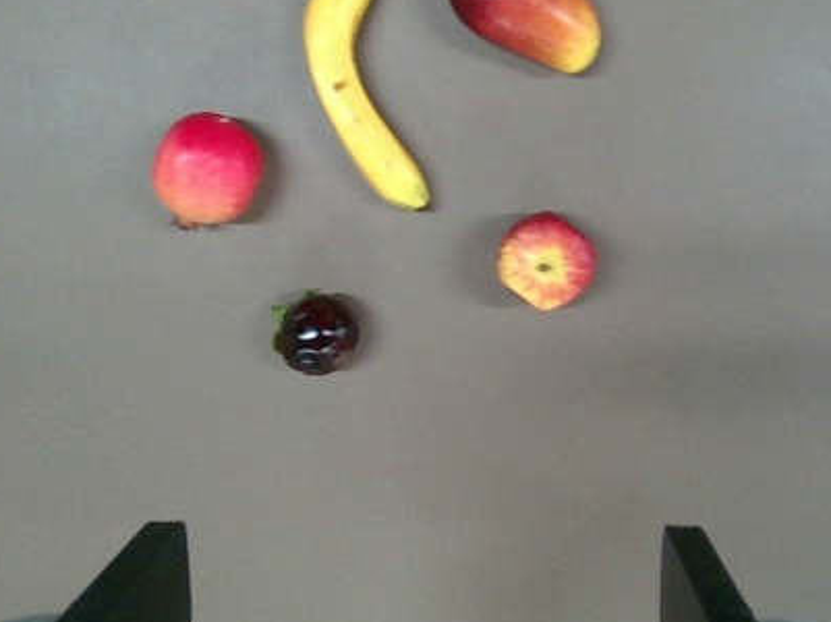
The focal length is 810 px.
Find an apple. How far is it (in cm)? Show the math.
Location: (548, 264)
Edge pixels: (512, 227), (581, 296)
Size in the image = √((581 − 512)² + (296 − 227)²) = 98 px
True size ≈ 6.8 cm
Depth = focal length × true size / size in the image = 810 × 6.8 / 98 = 56.2 cm
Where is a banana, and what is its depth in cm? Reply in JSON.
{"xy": [340, 69], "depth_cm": 56.8}
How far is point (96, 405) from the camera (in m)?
0.643
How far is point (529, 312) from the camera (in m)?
0.628
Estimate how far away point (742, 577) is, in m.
0.653
